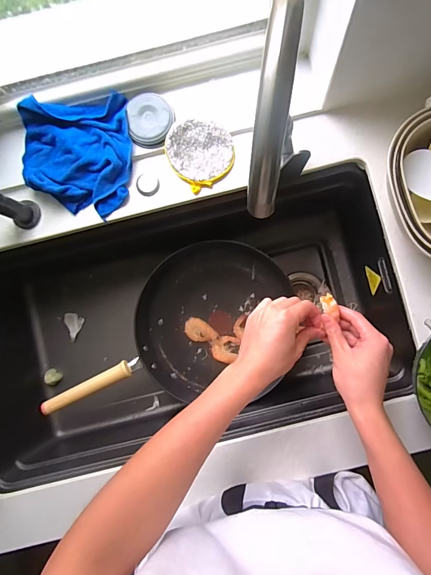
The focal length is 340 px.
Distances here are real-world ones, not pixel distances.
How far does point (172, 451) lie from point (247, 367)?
121mm

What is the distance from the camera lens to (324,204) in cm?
72.0

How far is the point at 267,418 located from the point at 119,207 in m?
0.426

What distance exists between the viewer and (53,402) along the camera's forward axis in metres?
0.664

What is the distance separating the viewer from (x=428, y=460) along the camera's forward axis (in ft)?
2.792

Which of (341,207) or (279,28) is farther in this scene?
(341,207)

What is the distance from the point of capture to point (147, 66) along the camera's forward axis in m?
0.565

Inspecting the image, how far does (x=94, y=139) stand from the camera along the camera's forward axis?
0.584m

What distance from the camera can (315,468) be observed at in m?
0.511

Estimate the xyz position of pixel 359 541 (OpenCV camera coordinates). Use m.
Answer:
(0.143, 0.250, 0.324)

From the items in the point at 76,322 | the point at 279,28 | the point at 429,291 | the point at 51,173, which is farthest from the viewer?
the point at 76,322

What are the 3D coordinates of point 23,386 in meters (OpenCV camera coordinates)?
(-0.378, 0.198, 0.732)

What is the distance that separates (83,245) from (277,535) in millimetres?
700

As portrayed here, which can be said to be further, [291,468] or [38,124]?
[38,124]

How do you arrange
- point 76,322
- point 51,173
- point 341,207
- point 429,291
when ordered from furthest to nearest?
1. point 76,322
2. point 341,207
3. point 51,173
4. point 429,291

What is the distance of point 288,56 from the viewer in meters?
0.222

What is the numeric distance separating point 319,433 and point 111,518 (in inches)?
12.37

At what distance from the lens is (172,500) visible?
37.0 centimetres

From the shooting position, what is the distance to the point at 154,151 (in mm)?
579

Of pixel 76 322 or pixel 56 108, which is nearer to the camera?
pixel 56 108

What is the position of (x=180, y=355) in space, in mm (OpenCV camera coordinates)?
(-67, 143, 729)

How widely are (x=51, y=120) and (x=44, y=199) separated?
0.125 m

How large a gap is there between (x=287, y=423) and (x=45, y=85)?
0.656 meters
